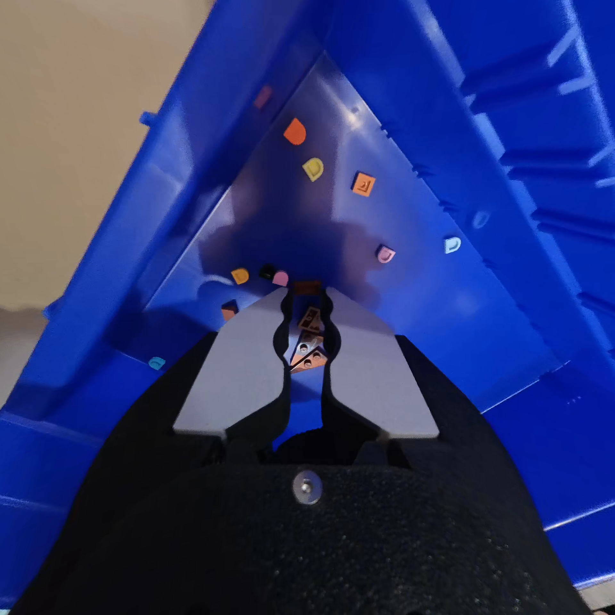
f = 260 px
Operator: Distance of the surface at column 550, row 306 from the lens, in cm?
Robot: 13.0 centimetres.
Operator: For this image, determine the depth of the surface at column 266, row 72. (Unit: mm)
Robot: 63 millimetres.
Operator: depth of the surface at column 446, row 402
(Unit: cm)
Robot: 7.1 centimetres.
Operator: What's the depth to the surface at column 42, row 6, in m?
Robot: 0.085 metres.
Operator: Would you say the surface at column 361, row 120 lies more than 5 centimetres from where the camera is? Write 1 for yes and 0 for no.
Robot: 1
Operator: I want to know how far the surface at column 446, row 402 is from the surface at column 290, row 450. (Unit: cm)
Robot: 15.3 centimetres.
